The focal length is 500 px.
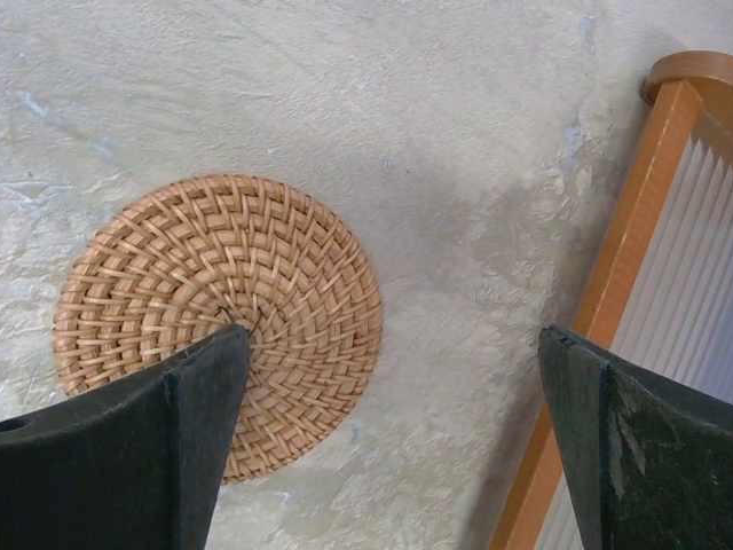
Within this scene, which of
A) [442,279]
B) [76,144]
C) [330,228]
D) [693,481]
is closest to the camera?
[693,481]

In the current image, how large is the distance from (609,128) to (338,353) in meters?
0.16

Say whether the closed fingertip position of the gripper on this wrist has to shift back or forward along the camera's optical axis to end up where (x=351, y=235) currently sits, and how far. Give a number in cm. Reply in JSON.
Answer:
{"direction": "forward", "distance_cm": 2.1}

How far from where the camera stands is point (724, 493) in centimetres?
6.2

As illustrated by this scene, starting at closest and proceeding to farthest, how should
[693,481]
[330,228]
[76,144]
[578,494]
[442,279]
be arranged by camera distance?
[693,481], [578,494], [76,144], [330,228], [442,279]

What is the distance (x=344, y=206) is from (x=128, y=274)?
0.07 meters

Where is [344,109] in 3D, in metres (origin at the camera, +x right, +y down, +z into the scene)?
(-0.007, -0.054, 0.164)

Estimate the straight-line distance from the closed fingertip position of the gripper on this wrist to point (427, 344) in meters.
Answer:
0.05

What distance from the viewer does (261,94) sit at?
0.15 m

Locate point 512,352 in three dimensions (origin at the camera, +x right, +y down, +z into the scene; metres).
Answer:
(0.064, 0.034, 0.215)

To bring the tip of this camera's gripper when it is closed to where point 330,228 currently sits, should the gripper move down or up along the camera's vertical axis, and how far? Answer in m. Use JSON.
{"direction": "up", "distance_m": 0.033}

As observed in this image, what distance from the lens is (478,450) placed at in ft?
0.71

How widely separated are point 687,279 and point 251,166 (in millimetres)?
228

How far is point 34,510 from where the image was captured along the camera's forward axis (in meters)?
0.07

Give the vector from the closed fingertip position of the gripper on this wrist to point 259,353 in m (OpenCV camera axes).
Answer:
(-0.042, 0.007, 0.012)

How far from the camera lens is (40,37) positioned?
0.424 ft

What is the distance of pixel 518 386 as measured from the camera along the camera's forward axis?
22.0 cm

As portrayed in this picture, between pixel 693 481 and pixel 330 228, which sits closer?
pixel 693 481

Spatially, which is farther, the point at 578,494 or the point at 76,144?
the point at 76,144

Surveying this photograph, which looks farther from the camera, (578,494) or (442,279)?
(442,279)

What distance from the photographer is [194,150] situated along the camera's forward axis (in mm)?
148

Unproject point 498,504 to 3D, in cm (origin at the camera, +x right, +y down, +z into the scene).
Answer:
(6.3, 10.8, 22.9)

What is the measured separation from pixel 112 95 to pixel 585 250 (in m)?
0.19

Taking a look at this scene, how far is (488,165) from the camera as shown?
192 millimetres

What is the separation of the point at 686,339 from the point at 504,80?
0.18 metres

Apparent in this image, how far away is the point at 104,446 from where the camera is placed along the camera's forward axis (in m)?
0.08

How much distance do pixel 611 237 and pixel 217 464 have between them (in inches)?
6.74
